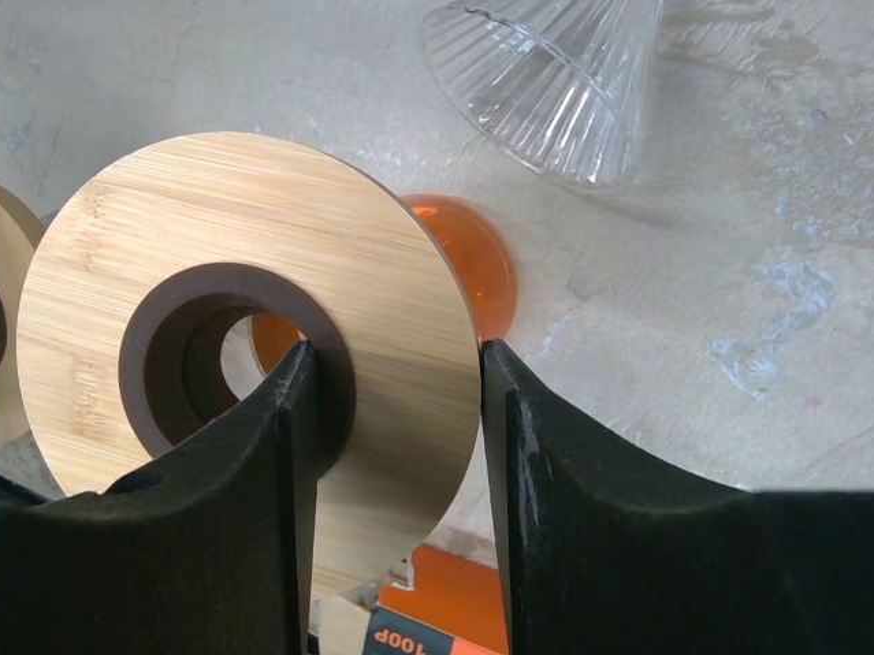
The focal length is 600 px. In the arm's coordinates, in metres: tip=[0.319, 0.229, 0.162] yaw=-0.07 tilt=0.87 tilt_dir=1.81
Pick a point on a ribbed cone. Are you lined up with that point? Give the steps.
Ribbed cone: at (536, 62)
Spot straight below the gripper: (393, 442)
Gap right in the image ≈ 0.022 m
Gap up in the image ≈ 0.146 m
Image right, in the arm's axes = (cos(yaw), sin(yaw)) = (cos(-0.07), sin(-0.07)) = (0.998, -0.070)
Image up, in the arm's axes = (-sin(yaw), cos(yaw)) = (0.070, 0.998)
Move = gap right · image right + gap up · image up = 0.022 · (0.998, -0.070) + 0.146 · (0.070, 0.998) = (0.032, 0.144) m
New position = tip + move = (0.319, 0.229) + (0.032, 0.144) = (0.351, 0.373) m
Length of the move = √(0.032² + 0.144²) = 0.148 m
Lined up (within 0.02 m)? 0.148 ≥ 0.02, so no
